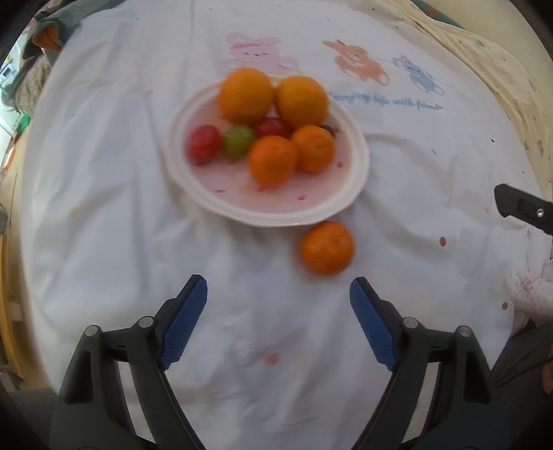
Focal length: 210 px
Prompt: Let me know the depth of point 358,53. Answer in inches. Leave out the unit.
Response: 11.1

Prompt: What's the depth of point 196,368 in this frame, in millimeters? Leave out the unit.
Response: 122

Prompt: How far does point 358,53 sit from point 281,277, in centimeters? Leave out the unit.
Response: 40.4

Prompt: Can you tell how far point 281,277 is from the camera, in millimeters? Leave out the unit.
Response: 164

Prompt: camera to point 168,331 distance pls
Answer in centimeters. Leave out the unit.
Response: 6.5

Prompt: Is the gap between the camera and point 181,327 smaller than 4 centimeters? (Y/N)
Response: N

